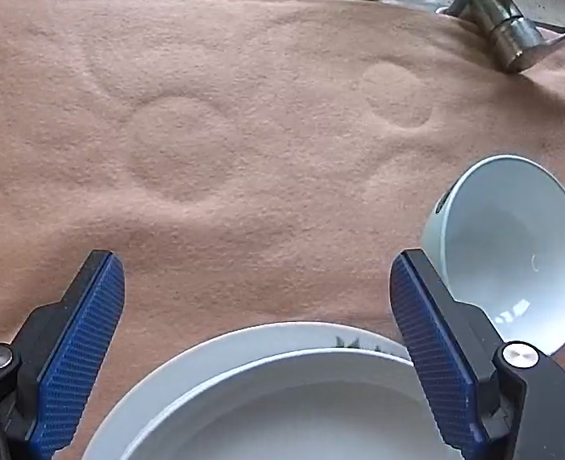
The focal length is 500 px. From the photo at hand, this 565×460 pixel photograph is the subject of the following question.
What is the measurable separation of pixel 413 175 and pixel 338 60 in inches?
3.68

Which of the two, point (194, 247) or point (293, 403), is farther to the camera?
point (194, 247)

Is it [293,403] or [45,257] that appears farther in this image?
[45,257]

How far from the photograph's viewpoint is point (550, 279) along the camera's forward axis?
26.1 centimetres

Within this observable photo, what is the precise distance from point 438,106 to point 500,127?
5.4cm

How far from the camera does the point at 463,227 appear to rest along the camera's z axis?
10.18 inches

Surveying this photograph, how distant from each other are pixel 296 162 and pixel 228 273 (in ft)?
0.247

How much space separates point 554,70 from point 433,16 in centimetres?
13.1

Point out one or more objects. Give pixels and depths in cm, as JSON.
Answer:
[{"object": "small white bowl", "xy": [517, 246], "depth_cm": 27.0}, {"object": "pink towel", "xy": [122, 108], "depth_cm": 26.2}]

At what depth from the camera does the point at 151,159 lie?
25.9cm

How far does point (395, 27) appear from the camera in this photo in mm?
342

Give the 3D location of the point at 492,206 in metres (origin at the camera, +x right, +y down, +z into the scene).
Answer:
(0.117, -0.009, 0.260)

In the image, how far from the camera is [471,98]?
1.100ft

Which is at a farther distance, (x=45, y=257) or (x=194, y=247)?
(x=194, y=247)

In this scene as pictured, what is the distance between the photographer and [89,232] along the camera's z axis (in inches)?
9.13

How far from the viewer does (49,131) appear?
0.803 ft

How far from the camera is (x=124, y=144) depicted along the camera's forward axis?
25.7cm

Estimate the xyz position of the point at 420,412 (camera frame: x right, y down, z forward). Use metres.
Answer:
(0.062, 0.085, 0.211)
